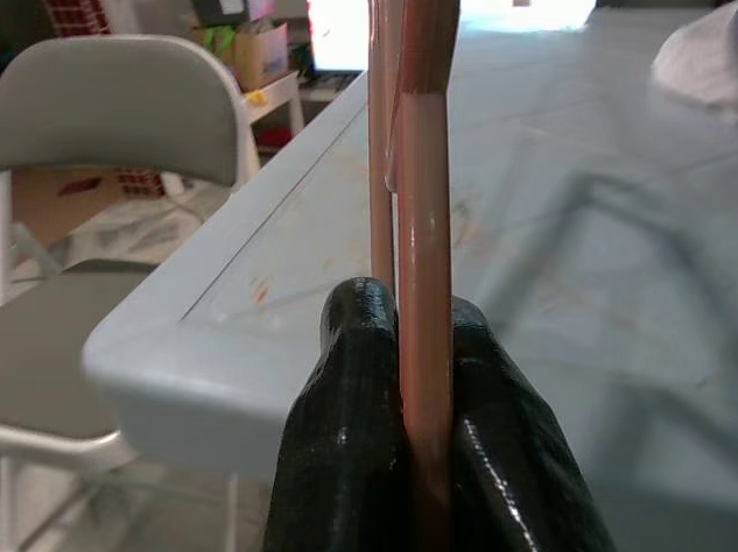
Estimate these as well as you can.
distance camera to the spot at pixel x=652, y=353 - 151 millimeters
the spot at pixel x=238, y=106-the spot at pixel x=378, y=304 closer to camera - the spot at pixel x=378, y=304
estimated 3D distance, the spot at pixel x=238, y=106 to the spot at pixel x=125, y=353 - 556 millimeters
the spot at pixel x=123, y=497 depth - 876 millimeters
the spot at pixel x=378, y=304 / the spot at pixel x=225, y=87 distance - 643 millimeters
